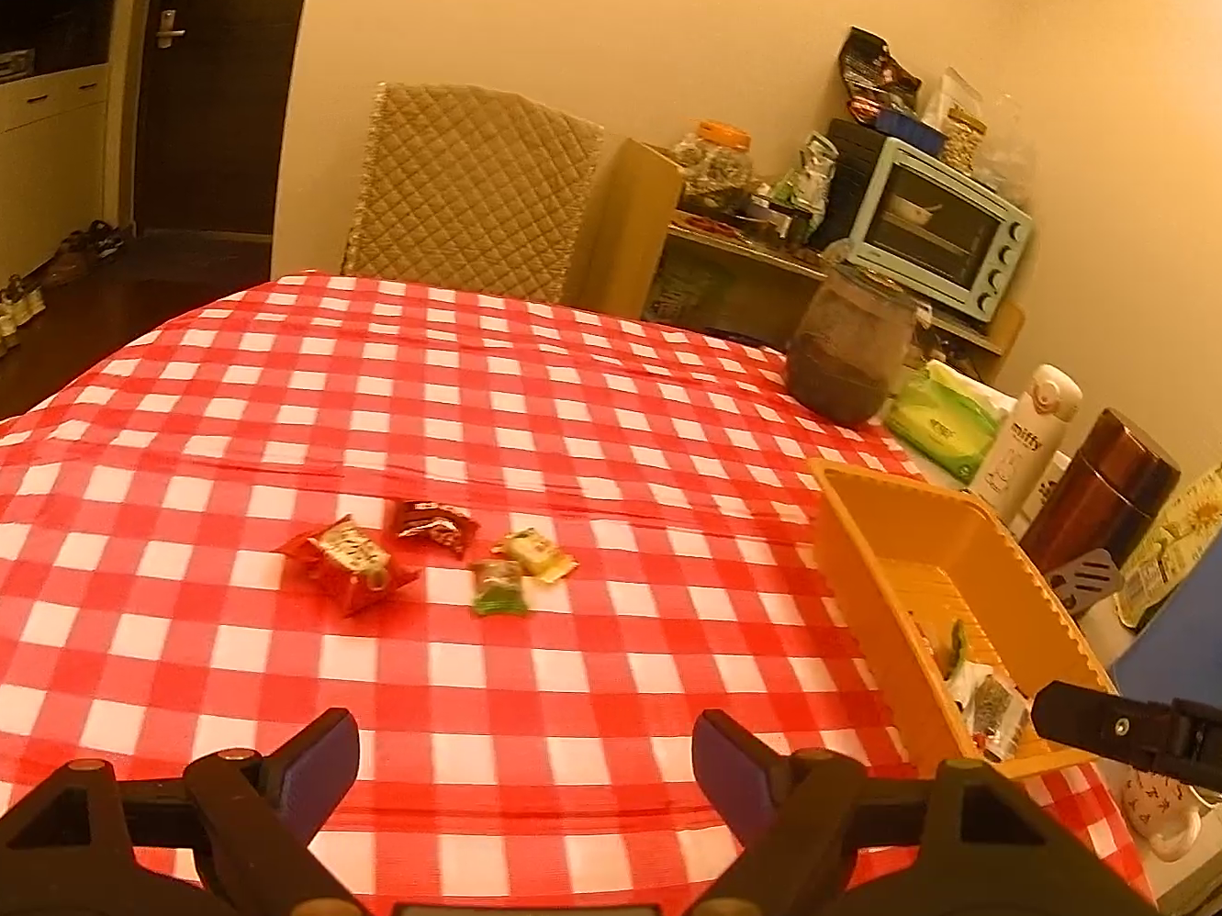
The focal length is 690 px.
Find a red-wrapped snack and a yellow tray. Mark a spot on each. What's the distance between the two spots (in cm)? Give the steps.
Red-wrapped snack: pixel (343, 559), depth ~ 34.4 cm
Yellow tray: pixel (904, 551), depth ~ 51.2 cm
Difference across the image ~ 41.1 cm
Depth difference = 51.2 - 34.4 = 16.8 cm
Distance = sqrt(difference across the image**2 + depth difference**2) = sqrt(41.1**2 + 16.8**2) = 44.4 cm
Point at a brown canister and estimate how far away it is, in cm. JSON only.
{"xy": [1108, 497], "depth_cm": 47.2}
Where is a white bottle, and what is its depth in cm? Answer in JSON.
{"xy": [1032, 430], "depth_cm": 55.7}
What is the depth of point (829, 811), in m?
0.080
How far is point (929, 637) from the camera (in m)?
0.442
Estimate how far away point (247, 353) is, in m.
0.529
